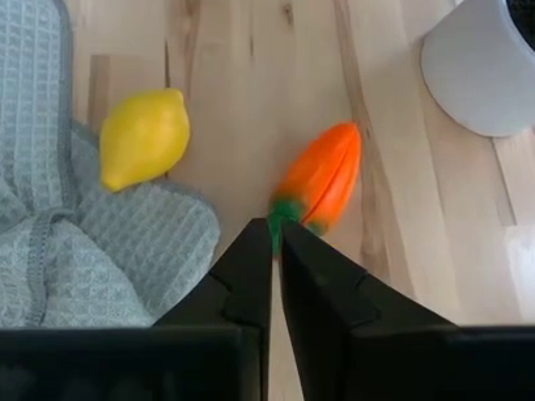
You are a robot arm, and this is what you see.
If a robot used the toy carrot near (314,191)'s position as its estimate of where the yellow lemon near (145,128) is, which way would that estimate be off in the image, right or left?
(A) left (B) right
=> B
After turning the picture upside down, would the yellow lemon near (145,128) end up nearer the bottom edge than the toy carrot near (314,191)?
(A) yes (B) no
=> A
If the camera were pointing due south, would the yellow lemon near (145,128) be west or east of the toy carrot near (314,191)?
(A) east (B) west
=> A
